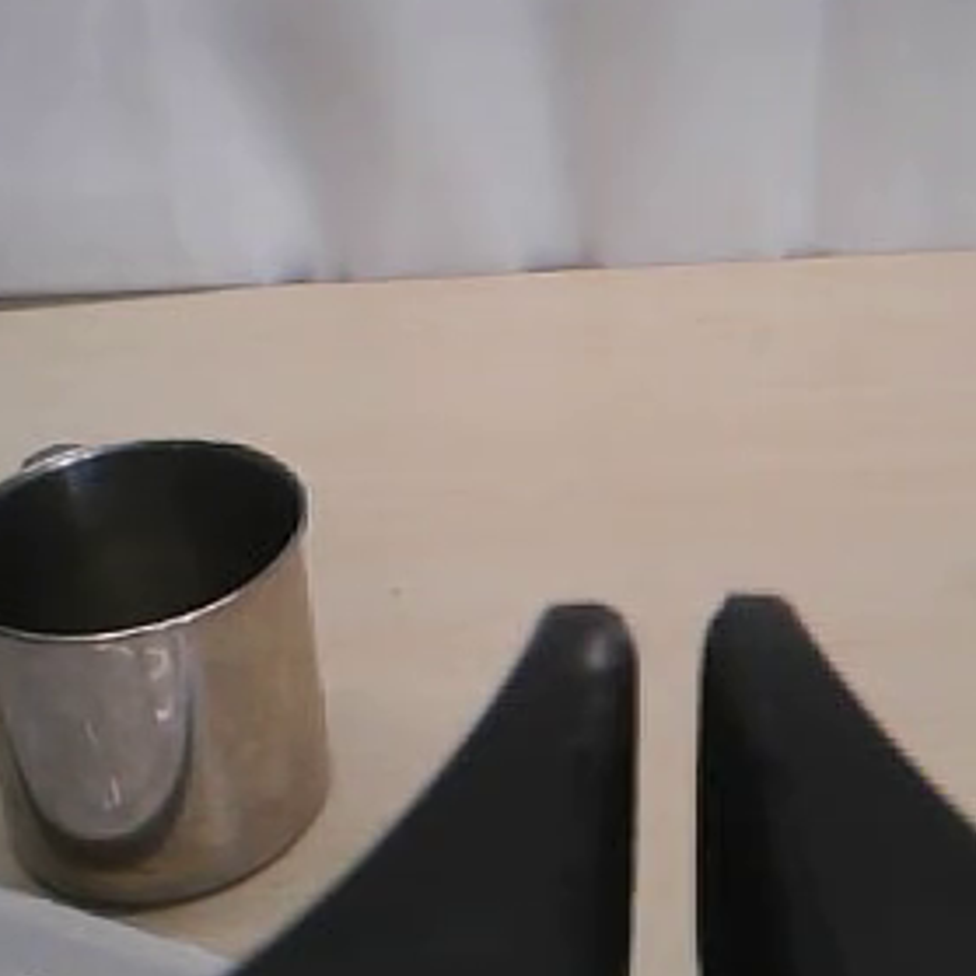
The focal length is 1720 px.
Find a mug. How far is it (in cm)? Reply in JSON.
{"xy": [127, 585], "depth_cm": 44.1}
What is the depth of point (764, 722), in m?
0.10
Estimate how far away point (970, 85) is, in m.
0.70
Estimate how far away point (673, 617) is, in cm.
50.3
